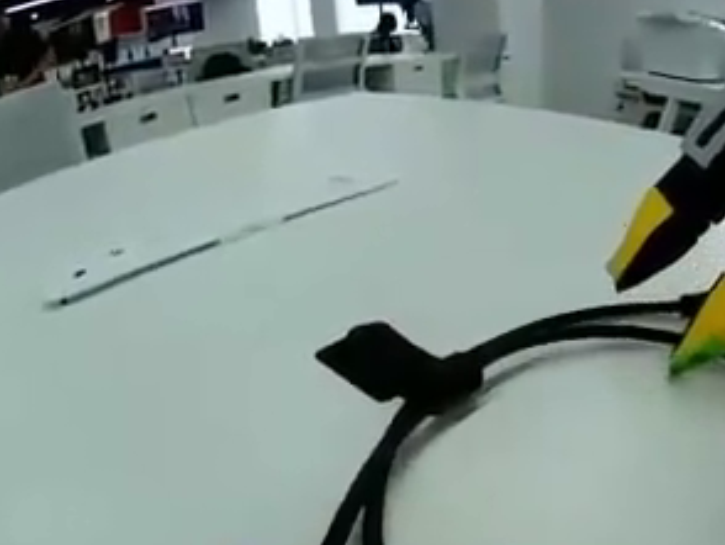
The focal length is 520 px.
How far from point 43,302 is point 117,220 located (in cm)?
14.7

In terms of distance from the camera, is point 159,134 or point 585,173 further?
point 159,134

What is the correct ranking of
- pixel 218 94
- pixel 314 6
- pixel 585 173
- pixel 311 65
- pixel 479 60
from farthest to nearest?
pixel 314 6 > pixel 479 60 > pixel 311 65 > pixel 218 94 > pixel 585 173

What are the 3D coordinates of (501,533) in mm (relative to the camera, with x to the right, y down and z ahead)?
(40, 73, 131)

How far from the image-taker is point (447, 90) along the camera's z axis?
3.175 metres

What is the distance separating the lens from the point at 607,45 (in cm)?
384.4

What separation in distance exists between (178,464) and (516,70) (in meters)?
4.150

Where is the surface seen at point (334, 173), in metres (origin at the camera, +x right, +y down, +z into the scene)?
(-0.026, -0.091, 0.474)

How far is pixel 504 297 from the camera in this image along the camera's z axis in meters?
0.250

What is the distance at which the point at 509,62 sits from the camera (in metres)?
3.695

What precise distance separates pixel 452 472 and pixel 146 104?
234.7 centimetres

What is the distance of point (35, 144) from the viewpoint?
796 millimetres

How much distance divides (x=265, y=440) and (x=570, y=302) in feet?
0.519

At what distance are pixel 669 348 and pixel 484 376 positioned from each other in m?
0.088

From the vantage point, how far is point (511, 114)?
27.94 inches

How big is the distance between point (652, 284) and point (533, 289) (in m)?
0.069

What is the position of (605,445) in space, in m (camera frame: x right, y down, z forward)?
(0.083, 0.057, 0.156)

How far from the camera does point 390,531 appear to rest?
0.447 ft

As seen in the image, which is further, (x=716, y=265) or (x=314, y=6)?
(x=314, y=6)

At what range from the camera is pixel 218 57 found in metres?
3.431

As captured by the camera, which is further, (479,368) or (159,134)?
(159,134)

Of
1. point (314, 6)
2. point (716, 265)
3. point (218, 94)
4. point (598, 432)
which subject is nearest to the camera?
point (598, 432)

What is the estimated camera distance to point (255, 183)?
18.60 inches
